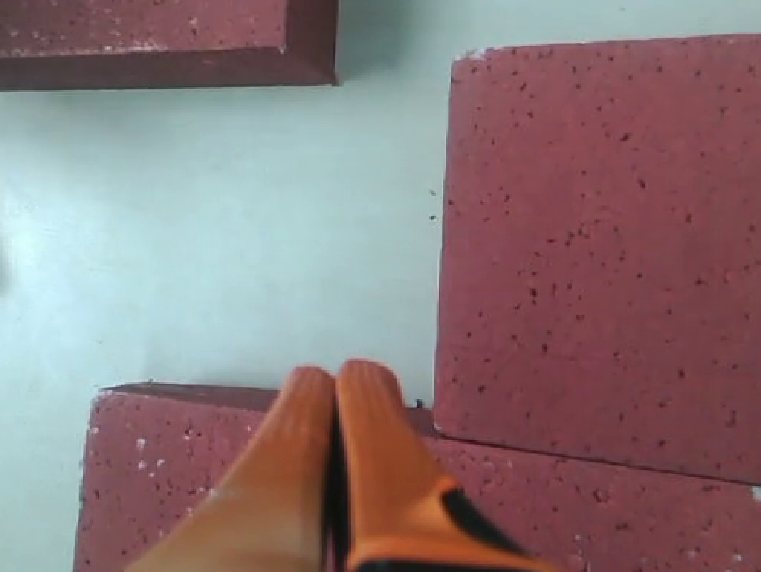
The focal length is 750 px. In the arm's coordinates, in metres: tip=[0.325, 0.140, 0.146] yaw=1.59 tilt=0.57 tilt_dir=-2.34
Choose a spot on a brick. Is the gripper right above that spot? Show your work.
Brick: pixel (637, 282)
Going straight down, the gripper lands at: (486, 343)
Offset right in the picture ≈ 0.041 m
Offset up in the picture ≈ 0.019 m
Picture right, in the arm's axes = (cos(yaw), sin(yaw)) = (cos(1.59), sin(1.59)) = (-0.019, 1.000)
Picture up, in the arm's axes = (-sin(yaw), cos(yaw)) = (-1.000, -0.019)
Move = offset right × picture right + offset up × picture up = 0.041 × (-0.019, 1.000) + 0.019 × (-1.000, -0.019) = (-0.020, 0.041) m
Goal = tip + move = (0.325, 0.140) + (-0.020, 0.041) = (0.305, 0.181) m
Length of the move = √((-0.020)² + 0.041²) = 0.046 m
Lined up (within 0.02 m)? 0.046 ≥ 0.02, so no
